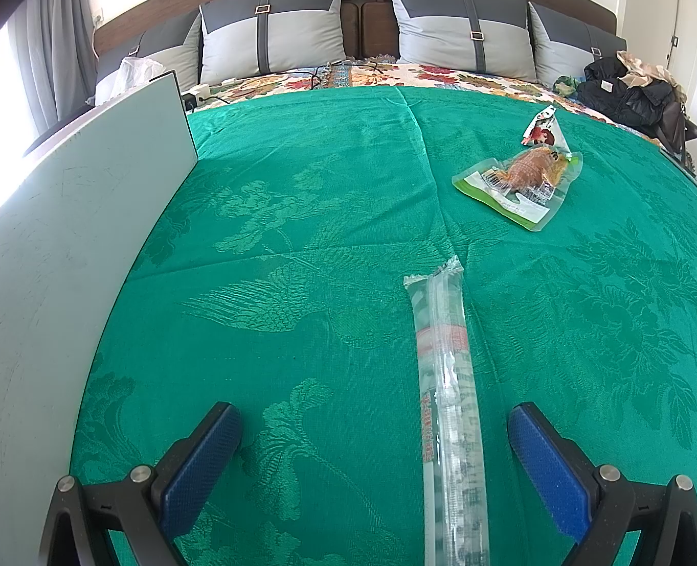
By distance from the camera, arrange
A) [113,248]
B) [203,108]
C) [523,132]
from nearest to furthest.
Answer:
[113,248] < [523,132] < [203,108]

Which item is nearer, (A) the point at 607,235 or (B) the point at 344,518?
(B) the point at 344,518

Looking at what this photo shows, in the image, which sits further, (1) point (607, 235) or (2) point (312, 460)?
(1) point (607, 235)

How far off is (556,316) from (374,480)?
4.45 inches

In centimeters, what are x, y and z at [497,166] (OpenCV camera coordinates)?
(10.7, -8.9, 20.2)

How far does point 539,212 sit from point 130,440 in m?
0.266

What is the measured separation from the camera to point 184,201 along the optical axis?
0.222m

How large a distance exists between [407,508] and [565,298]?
12.8 centimetres

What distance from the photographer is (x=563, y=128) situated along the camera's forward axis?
325 mm

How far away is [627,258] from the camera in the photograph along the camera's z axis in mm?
155

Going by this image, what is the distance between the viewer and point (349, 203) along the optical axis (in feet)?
0.640

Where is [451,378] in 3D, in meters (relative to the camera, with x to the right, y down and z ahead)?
(0.033, 0.030, 0.093)

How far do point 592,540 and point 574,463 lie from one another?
0.096 ft

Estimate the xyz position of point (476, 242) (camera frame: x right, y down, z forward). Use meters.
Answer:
(0.071, -0.024, 0.165)

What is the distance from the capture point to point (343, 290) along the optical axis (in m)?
0.148

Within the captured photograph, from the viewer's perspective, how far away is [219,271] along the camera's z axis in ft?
0.539

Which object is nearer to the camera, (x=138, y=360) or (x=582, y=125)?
(x=138, y=360)

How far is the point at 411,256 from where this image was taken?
0.525 ft

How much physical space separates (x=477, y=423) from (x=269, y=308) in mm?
102

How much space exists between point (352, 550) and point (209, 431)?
2.42 inches

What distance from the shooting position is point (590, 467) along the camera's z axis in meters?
0.055

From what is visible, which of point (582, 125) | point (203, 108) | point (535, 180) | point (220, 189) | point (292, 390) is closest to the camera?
point (292, 390)

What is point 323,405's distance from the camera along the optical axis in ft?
0.367
